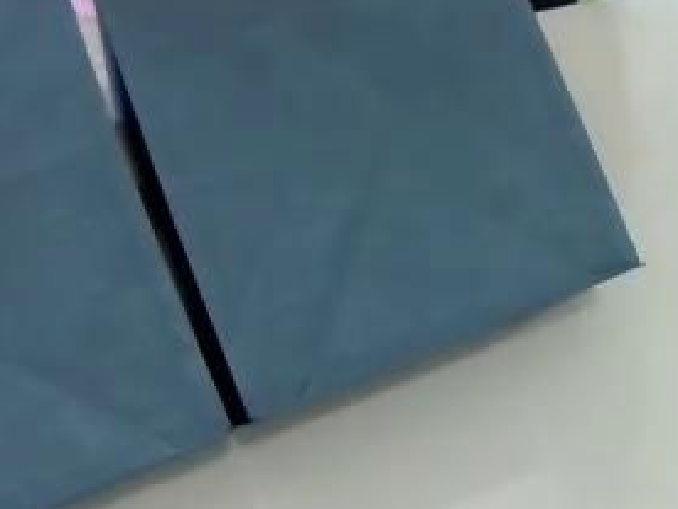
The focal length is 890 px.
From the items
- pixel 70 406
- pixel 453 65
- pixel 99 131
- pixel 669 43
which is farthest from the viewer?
pixel 669 43

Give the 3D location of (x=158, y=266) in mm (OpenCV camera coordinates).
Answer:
(-80, 5, 391)

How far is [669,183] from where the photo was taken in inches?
21.21

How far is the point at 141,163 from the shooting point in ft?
1.349

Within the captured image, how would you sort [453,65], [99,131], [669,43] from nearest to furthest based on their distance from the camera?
[99,131] < [453,65] < [669,43]

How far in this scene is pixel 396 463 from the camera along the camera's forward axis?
1.452 ft

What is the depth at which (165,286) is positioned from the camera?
39.0 cm

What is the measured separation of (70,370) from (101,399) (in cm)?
1.9

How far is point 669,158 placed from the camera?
0.547 meters

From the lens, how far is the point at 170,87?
41.1cm

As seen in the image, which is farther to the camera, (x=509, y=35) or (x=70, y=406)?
(x=509, y=35)

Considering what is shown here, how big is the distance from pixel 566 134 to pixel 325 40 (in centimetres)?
13.2

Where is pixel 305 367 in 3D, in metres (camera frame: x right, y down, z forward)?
(-0.015, 0.050, 0.396)

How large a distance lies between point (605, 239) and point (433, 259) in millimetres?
93

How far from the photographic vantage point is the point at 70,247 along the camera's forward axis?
385 millimetres

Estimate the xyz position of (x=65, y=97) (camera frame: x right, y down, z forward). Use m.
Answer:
(-0.127, -0.074, 0.399)

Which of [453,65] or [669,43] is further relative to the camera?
[669,43]

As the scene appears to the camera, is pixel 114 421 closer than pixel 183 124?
Yes

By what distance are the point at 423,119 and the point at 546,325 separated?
13.9 centimetres

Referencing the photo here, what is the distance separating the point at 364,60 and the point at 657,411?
24.7 centimetres

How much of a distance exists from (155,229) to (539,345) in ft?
0.709

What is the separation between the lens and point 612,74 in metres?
0.574

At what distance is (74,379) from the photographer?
14.70 inches
